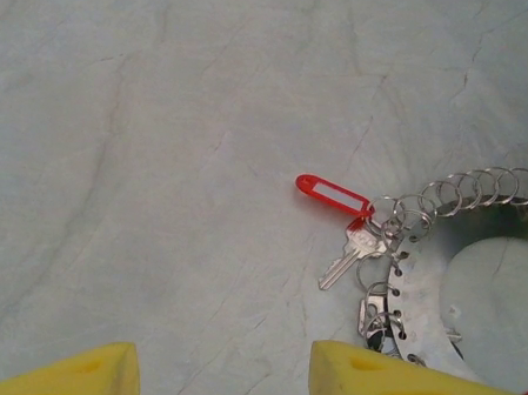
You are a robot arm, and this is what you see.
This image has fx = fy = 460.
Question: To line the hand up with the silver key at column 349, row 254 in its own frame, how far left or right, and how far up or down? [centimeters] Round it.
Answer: Right: 7 cm, down: 8 cm

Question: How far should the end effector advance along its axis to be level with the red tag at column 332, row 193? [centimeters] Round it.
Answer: 18 cm

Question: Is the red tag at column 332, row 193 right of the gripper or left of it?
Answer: Right

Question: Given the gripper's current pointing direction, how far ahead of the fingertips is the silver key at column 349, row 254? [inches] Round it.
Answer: 6 in

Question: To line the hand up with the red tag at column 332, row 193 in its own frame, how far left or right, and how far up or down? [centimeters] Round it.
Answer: Right: 7 cm, down: 5 cm

